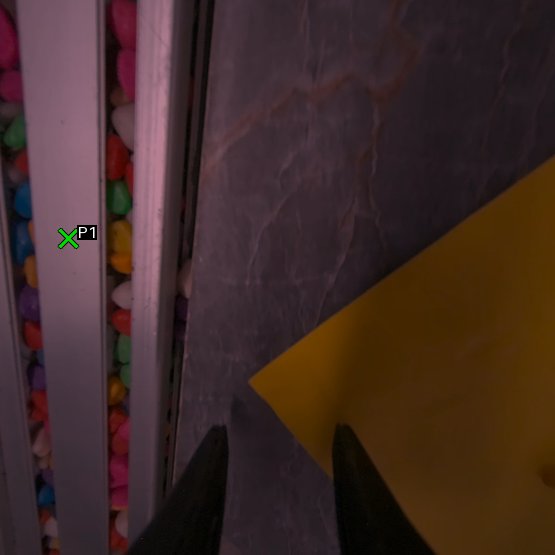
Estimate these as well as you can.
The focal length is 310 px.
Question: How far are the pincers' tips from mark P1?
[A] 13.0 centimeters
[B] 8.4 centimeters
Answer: B

